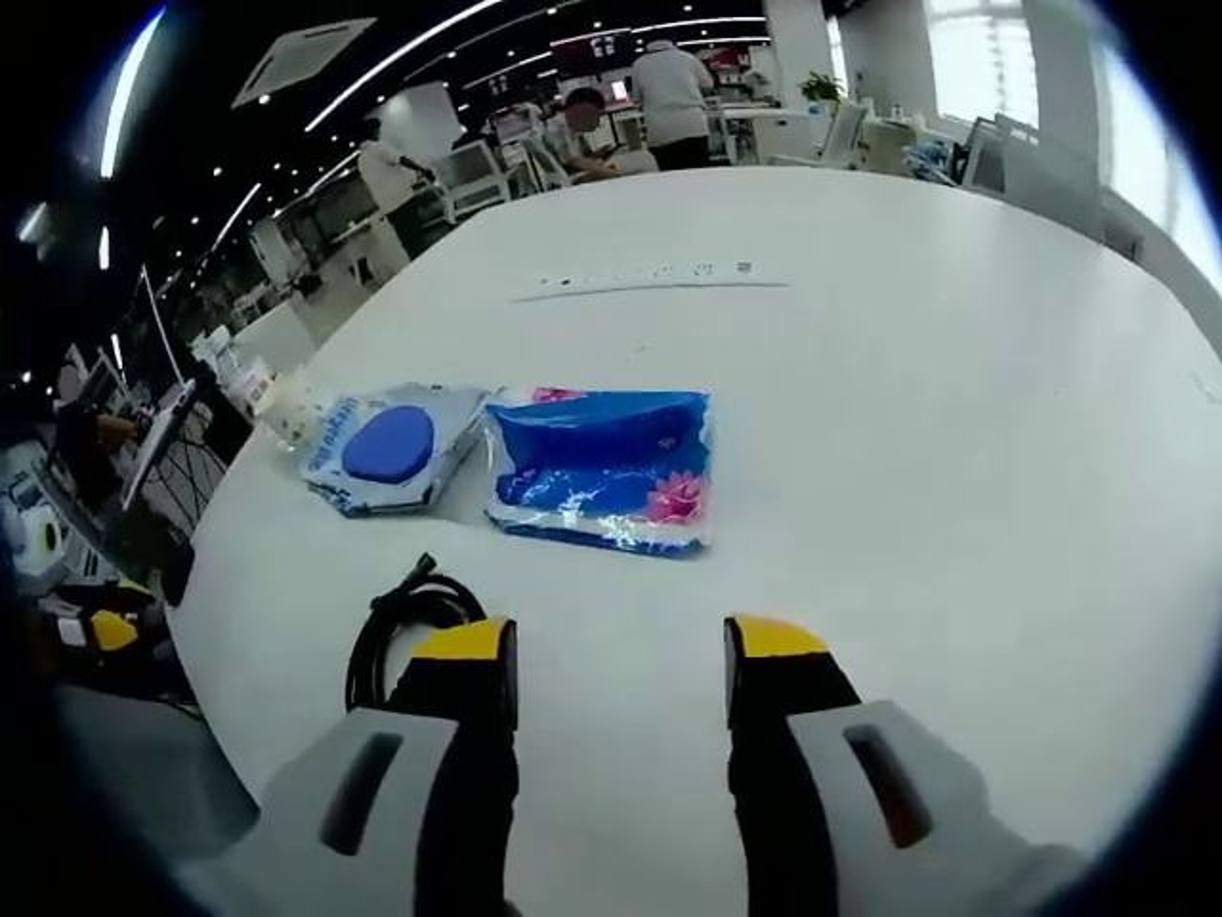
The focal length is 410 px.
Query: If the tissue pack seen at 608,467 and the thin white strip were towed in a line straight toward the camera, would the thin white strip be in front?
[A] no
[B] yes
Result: A
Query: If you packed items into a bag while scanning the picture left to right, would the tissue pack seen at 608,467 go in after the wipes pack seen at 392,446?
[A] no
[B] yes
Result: B
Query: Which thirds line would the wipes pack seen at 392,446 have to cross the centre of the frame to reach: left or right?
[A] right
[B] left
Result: A
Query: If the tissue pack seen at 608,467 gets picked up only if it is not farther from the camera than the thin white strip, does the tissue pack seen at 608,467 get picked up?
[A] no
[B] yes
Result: B
